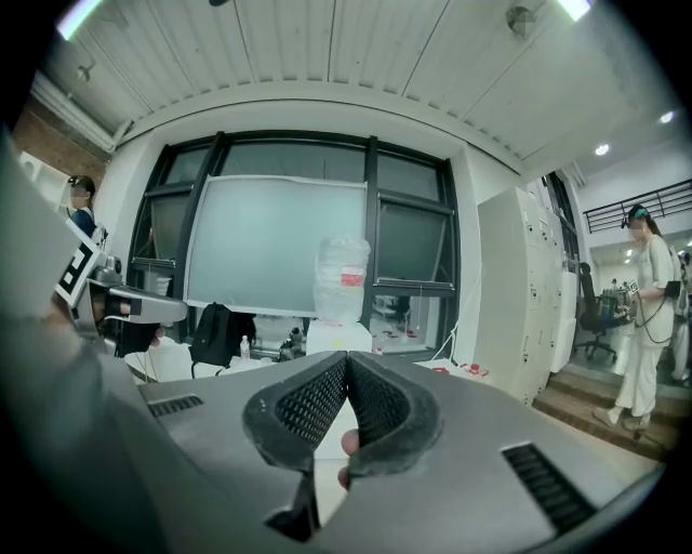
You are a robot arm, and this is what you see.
Of the spot at (362, 234) and the spot at (345, 322), the more remote from the camera is the spot at (362, 234).
Going straight from the spot at (463, 161) to the spot at (261, 279) covers 7.7 feet.
In this image, the depth of the spot at (261, 279) is roughly 4.2 feet.
The additional distance from the camera to the spot at (463, 161), beyond the spot at (484, 235), is 0.6 feet.
The vector from the spot at (362, 234) to the spot at (484, 235) has a length of 3.6 feet.
The spot at (345, 322) and the spot at (442, 218) are 5.1 feet apart.
Of the spot at (222, 372) and the spot at (442, 218), the more distant from the viewpoint is the spot at (442, 218).
